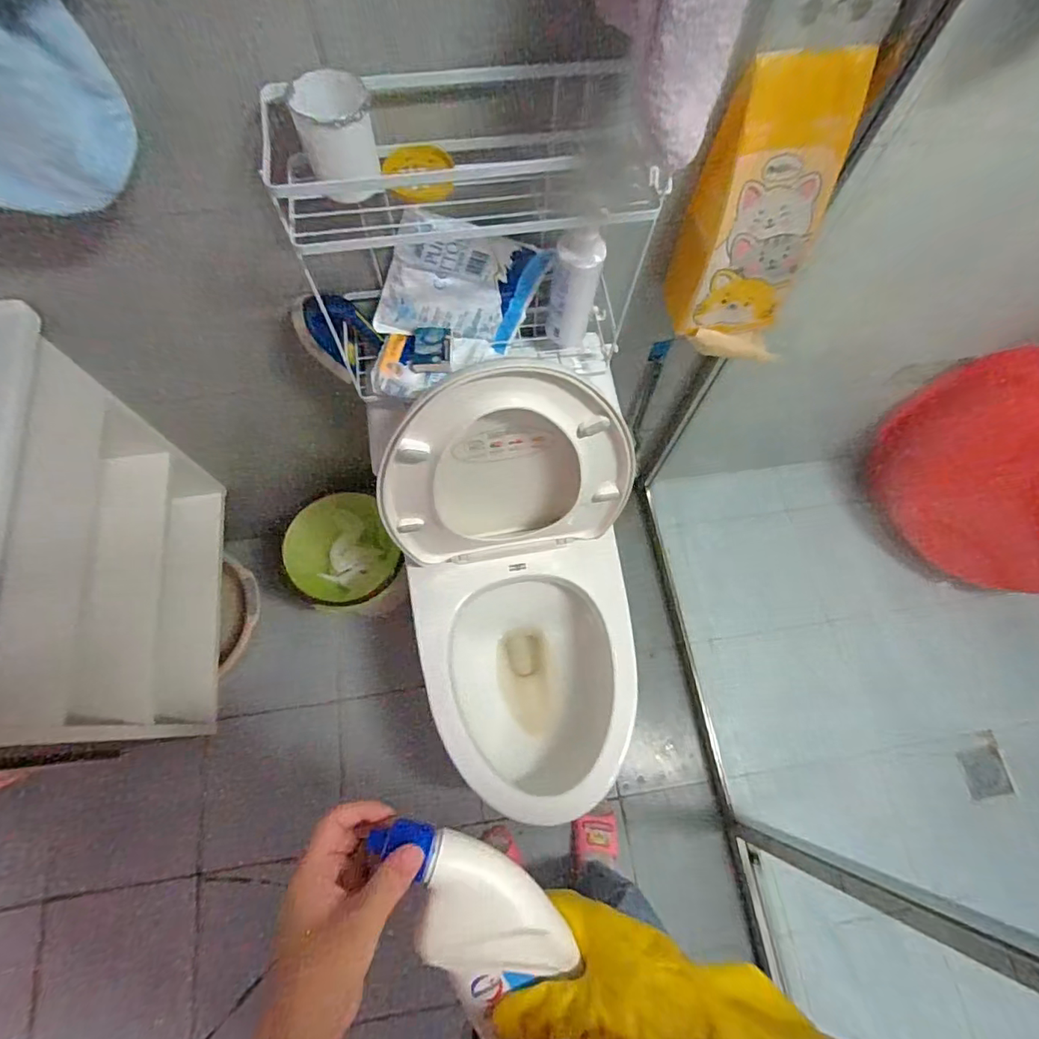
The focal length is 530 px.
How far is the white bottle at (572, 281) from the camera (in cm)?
68.7
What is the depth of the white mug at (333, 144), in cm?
46.3
